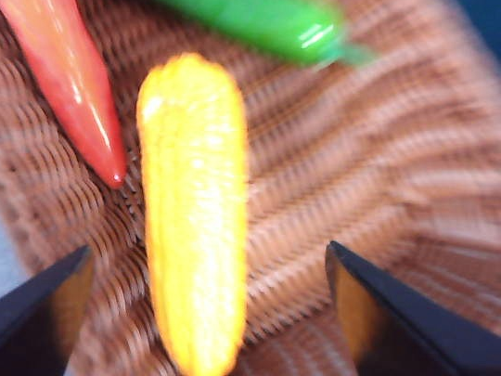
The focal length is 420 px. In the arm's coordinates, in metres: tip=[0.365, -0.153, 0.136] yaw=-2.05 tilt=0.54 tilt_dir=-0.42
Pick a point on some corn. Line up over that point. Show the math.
Corn: at (192, 210)
Spot straight below the gripper: (218, 247)
Error right in the image ≈ -0.011 m
Error up in the image ≈ 0.015 m
Image right, in the arm's axes = (cos(yaw), sin(yaw)) = (cos(-2.05), sin(-2.05)) = (-0.461, -0.887)
Image up, in the arm's axes = (-sin(yaw), cos(yaw)) = (0.887, -0.461)
Move = error right × image right + error up × image up = -0.011 × (-0.461, -0.887) + 0.015 × (0.887, -0.461) = (0.018, 0.003) m
Goal = tip + move = (0.365, -0.153) + (0.018, 0.003) = (0.383, -0.150) m
Length of the move = √(0.018² + 0.003²) = 0.018 m
Lined up before the move (within 0.02 m)? 0.018 < 0.02, so yes
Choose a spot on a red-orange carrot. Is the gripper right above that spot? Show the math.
Red-orange carrot: at (46, 43)
Spot straight below the gripper: (218, 247)
Error right in the image ≈ -0.078 m
Error up in the image ≈ 0.091 m
Image right, in the arm's axes = (cos(yaw), sin(yaw)) = (cos(-2.05), sin(-2.05)) = (-0.461, -0.887)
Image up, in the arm's axes = (-sin(yaw), cos(yaw)) = (0.887, -0.461)
Move = error right × image right + error up × image up = -0.078 × (-0.461, -0.887) + 0.091 × (0.887, -0.461) = (0.117, 0.027) m
Goal = tip + move = (0.365, -0.153) + (0.117, 0.027) = (0.482, -0.126) m
Length of the move = √(0.117² + 0.027²) = 0.120 m
Lined up (within 0.02 m)? 0.120 ≥ 0.02, so no
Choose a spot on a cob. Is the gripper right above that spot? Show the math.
Cob: at (204, 302)
Spot straight below the gripper: (218, 247)
Error right in the image ≈ -0.006 m
Error up in the image ≈ -0.021 m
Image right, in the arm's axes = (cos(yaw), sin(yaw)) = (cos(-2.05), sin(-2.05)) = (-0.461, -0.887)
Image up, in the arm's axes = (-sin(yaw), cos(yaw)) = (0.887, -0.461)
Move = error right × image right + error up × image up = -0.006 × (-0.461, -0.887) + (-0.021) × (0.887, -0.461) = (-0.016, 0.015) m
Goal = tip + move = (0.365, -0.153) + (-0.016, 0.015) = (0.349, -0.138) m
Length of the move = √((-0.016)² + 0.015²) = 0.022 m
Lined up (within 0.02 m)? 0.022 ≥ 0.02, so no
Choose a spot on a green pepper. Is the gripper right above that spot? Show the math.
Green pepper: at (233, 4)
Spot straight below the gripper: (218, 247)
Error right in the image ≈ 0.008 m
Error up in the image ≈ 0.117 m
Image right, in the arm's axes = (cos(yaw), sin(yaw)) = (cos(-2.05), sin(-2.05)) = (-0.461, -0.887)
Image up, in the arm's axes = (-sin(yaw), cos(yaw)) = (0.887, -0.461)
Move = error right × image right + error up × image up = 0.008 × (-0.461, -0.887) + 0.117 × (0.887, -0.461) = (0.100, -0.061) m
Goal = tip + move = (0.365, -0.153) + (0.100, -0.061) = (0.465, -0.214) m
Length of the move = √(0.100² + (-0.061)²) = 0.117 m
Lined up (within 0.02 m)? 0.117 ≥ 0.02, so no
